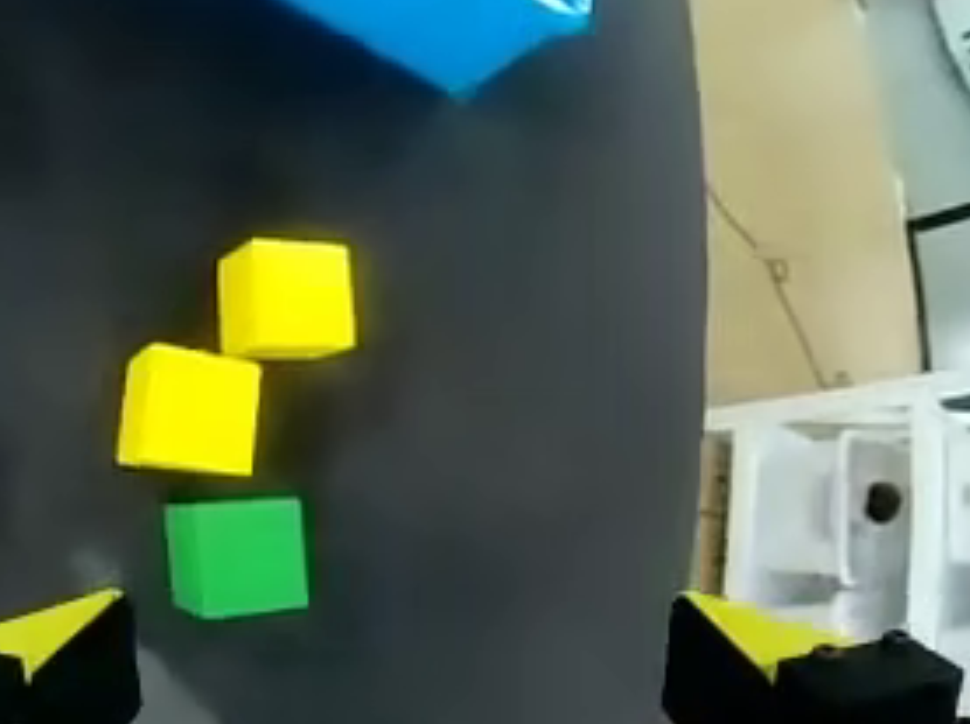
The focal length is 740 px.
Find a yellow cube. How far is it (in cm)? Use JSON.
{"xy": [285, 292], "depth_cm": 19.7}
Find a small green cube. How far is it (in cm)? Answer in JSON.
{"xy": [232, 547], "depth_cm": 17.8}
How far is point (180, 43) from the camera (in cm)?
21.6
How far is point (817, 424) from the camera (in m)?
1.35
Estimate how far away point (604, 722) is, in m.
0.26
